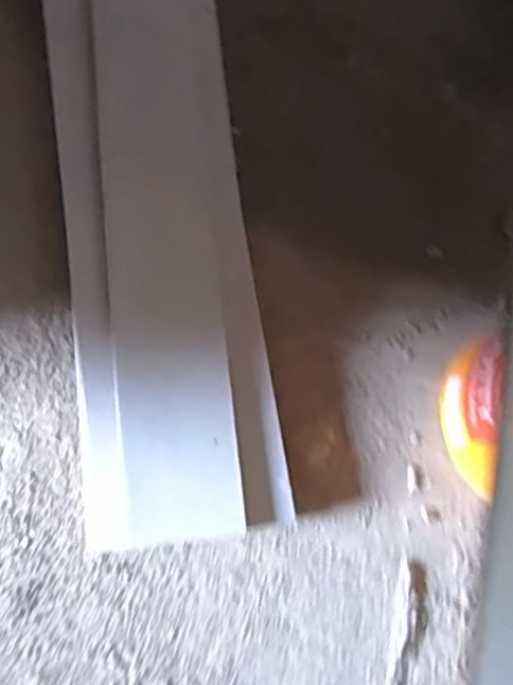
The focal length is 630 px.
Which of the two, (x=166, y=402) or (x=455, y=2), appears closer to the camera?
(x=166, y=402)

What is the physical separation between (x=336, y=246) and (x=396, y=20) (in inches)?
9.38

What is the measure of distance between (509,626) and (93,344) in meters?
0.301

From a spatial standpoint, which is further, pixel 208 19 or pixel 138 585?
pixel 208 19

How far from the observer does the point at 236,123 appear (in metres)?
0.546

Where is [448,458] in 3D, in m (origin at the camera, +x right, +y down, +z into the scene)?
(0.140, 0.084, 0.509)

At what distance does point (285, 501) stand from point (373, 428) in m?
0.097

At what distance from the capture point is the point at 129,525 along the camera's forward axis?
16.95 inches

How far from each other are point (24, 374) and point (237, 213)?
211 millimetres

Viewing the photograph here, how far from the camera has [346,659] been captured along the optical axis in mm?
473

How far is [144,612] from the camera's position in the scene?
1.500ft

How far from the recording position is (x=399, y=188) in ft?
1.813

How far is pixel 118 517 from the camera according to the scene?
432mm

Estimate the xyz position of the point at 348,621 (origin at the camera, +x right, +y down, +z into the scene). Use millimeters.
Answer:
(61, 195, 479)

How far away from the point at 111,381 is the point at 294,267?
0.181 m

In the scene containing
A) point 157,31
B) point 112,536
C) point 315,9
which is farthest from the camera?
point 315,9

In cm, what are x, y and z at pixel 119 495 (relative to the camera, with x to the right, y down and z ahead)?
(-9.6, 10.5, 43.5)

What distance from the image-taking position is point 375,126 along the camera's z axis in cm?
56.2

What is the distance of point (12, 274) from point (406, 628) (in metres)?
0.392

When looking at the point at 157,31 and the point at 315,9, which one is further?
the point at 315,9

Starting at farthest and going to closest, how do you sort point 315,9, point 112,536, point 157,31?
point 315,9, point 157,31, point 112,536

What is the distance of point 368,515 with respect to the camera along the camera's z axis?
19.46 inches

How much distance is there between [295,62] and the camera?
0.568 metres
